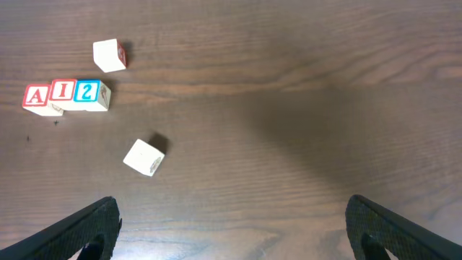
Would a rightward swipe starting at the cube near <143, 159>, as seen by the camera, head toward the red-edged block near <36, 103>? No.
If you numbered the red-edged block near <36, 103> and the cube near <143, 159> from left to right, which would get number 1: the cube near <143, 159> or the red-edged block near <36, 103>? The red-edged block.
